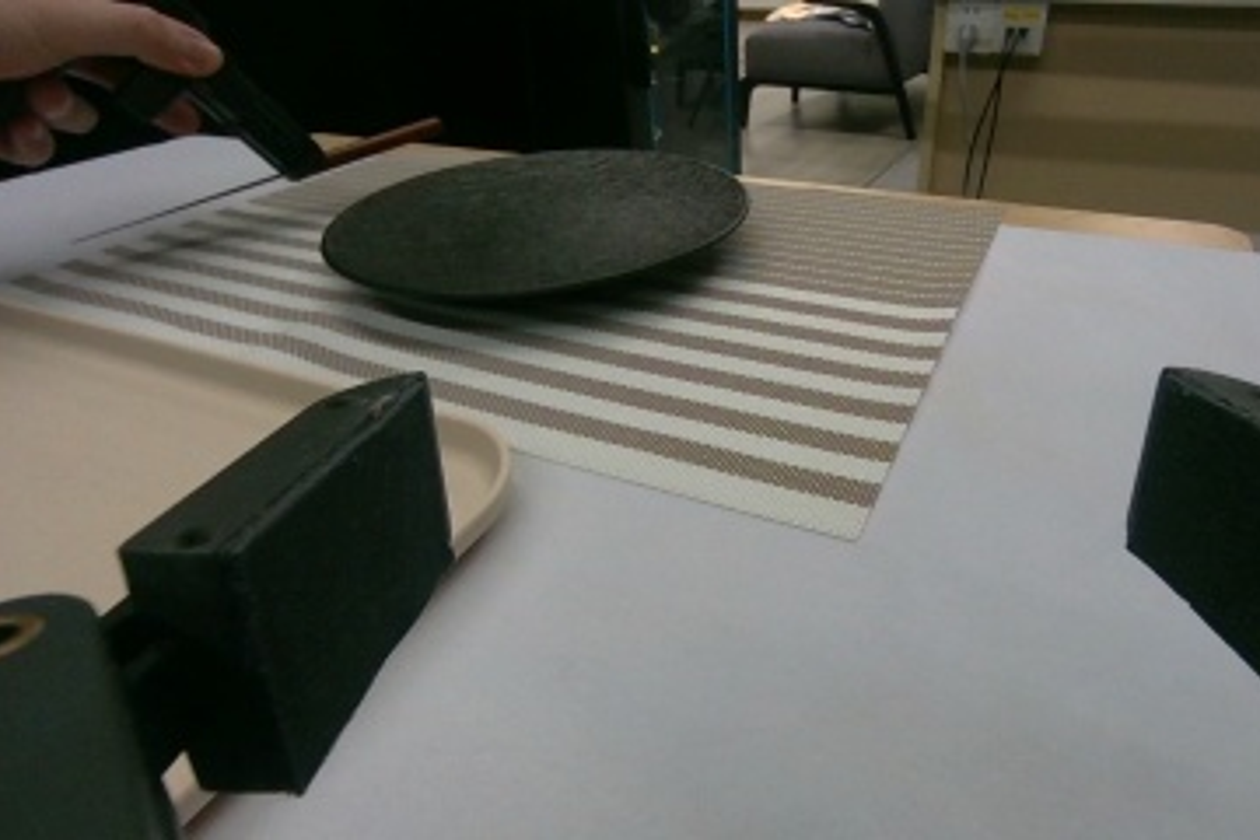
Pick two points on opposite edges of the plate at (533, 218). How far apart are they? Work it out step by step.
True size ≈ 20.0 cm
Edge pixels: (324, 253), (747, 197)
Apparent size = √((747 - 324)² + (253 - 197)²) = 427 px
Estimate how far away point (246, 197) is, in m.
0.49
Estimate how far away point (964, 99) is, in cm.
140.9
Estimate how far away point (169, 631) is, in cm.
6.3
